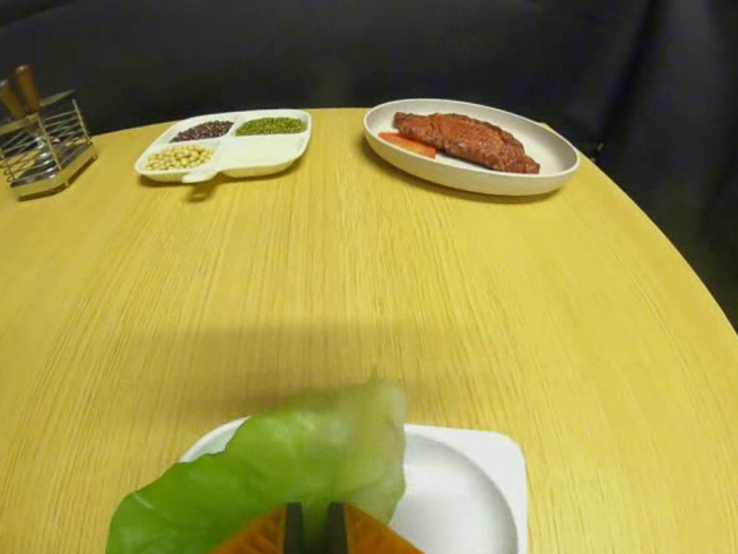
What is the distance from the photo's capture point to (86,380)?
0.18m

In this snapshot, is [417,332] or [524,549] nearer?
[524,549]

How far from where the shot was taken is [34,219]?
33.2cm

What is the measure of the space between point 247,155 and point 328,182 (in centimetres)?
8.2

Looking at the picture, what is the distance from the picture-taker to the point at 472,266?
27.4 centimetres

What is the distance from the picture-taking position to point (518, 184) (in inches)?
12.82

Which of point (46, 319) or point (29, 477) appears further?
point (46, 319)

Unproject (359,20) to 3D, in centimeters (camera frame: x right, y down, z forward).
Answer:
(0.1, -41.0, 49.5)

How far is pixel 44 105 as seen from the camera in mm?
322

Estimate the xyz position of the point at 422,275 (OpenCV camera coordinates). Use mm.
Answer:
(33, -2, 263)

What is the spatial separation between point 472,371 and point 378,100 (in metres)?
0.52

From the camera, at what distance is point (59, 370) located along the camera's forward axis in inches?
7.39

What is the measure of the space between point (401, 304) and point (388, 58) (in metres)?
0.48

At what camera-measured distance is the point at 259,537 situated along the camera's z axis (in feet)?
0.33

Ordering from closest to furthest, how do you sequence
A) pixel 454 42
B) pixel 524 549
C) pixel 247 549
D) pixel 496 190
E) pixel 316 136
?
pixel 247 549 < pixel 524 549 < pixel 496 190 < pixel 316 136 < pixel 454 42

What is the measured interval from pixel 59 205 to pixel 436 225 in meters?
0.36

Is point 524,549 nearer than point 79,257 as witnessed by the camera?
Yes

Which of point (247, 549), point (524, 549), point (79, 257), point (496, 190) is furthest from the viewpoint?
point (496, 190)

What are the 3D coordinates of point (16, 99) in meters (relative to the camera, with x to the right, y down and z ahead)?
(-0.299, -0.205, 0.257)

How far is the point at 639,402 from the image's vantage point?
18.7 centimetres

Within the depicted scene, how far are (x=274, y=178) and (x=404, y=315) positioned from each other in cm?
21.2

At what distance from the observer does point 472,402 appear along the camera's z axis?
18.4 cm

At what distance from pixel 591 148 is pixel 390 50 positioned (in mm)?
405
